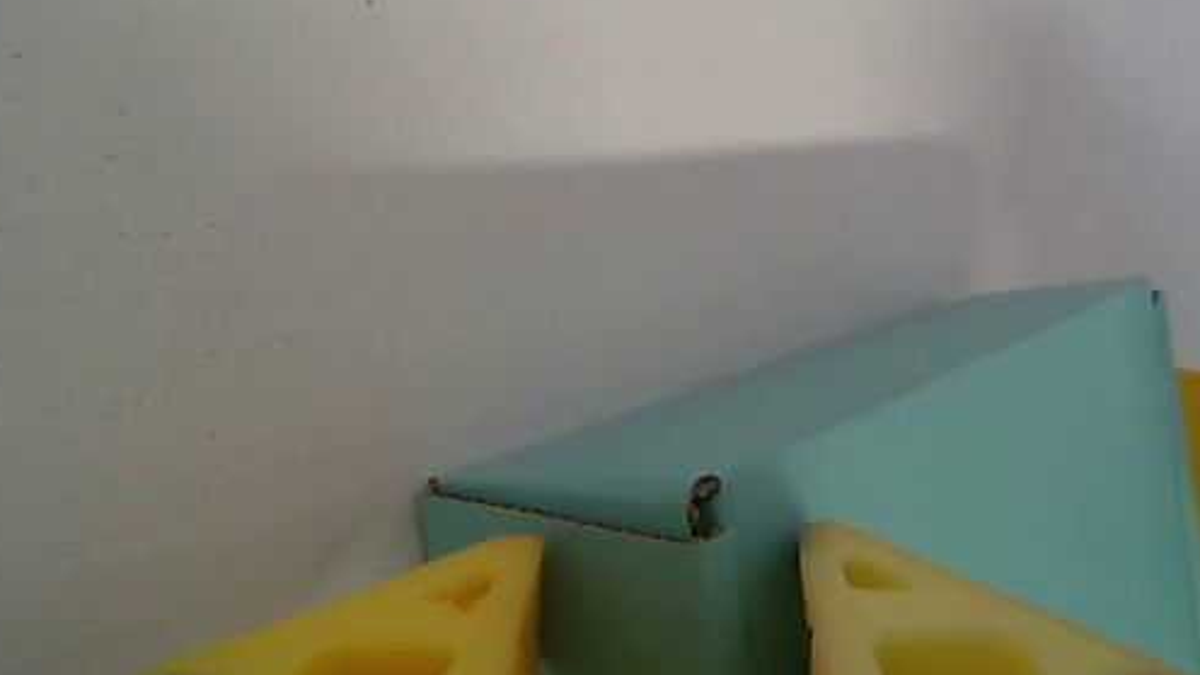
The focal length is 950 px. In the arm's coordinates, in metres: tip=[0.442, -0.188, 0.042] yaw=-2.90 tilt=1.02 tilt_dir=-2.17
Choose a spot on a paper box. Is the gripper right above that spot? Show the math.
Paper box: pixel (995, 431)
Where the gripper would land: (472, 546)
Offset right in the picture ≈ 0.056 m
Offset up in the picture ≈ 0.013 m
Picture right, in the arm's axes = (cos(yaw), sin(yaw)) = (cos(-2.90), sin(-2.90)) = (-0.971, -0.239)
Picture up, in the arm's axes = (-sin(yaw), cos(yaw)) = (0.239, -0.971)
Move = offset right * picture right + offset up * picture up = 0.056 * (-0.971, -0.239) + 0.013 * (0.239, -0.971) = (-0.051, -0.026) m
New position = tip + move = (0.442, -0.188) + (-0.051, -0.026) = (0.391, -0.214) m
Length of the move = sqrt((-0.051)^2 + (-0.026)^2) = 0.057 m
Lined up (within 0.02 m)? 0.057 >= 0.02, so no
